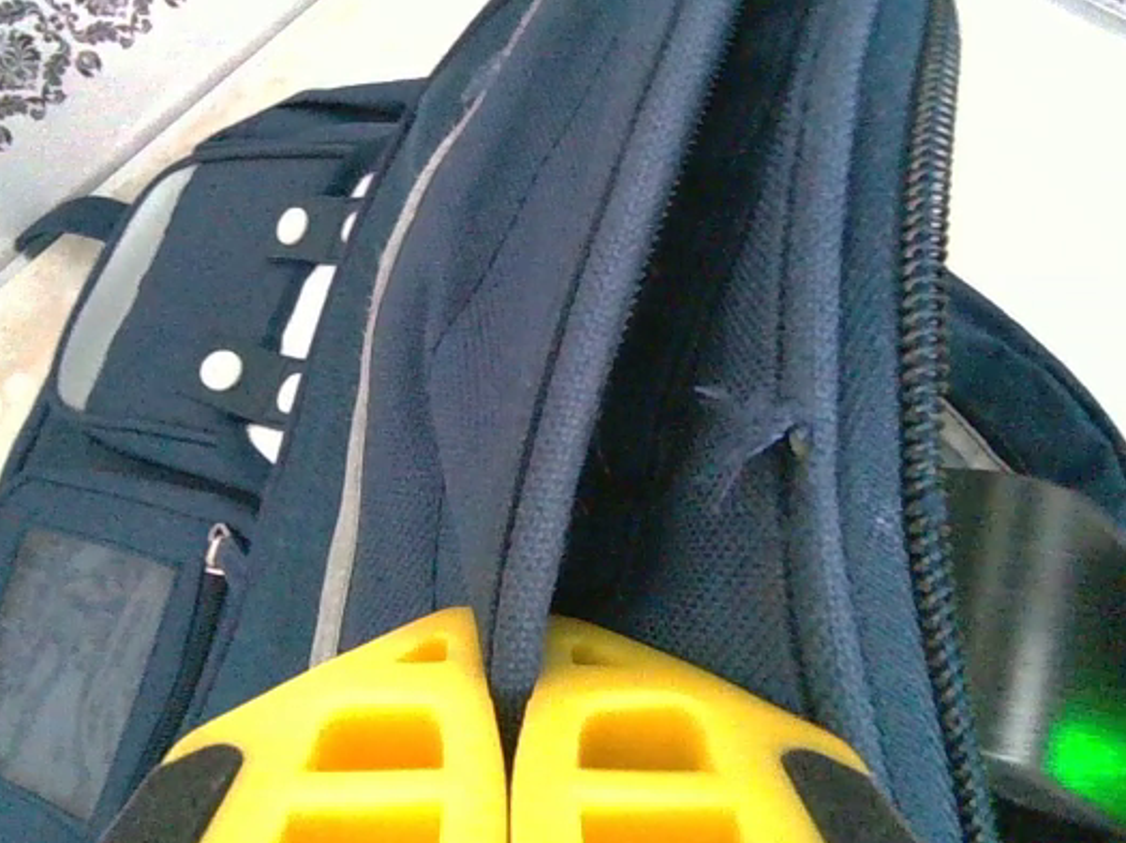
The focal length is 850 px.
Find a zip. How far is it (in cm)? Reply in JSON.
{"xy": [925, 365], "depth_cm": 7.7}
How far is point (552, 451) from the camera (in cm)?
7.4
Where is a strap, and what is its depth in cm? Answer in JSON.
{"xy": [84, 215], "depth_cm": 44.4}
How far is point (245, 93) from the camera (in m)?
0.474
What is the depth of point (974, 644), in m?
0.104
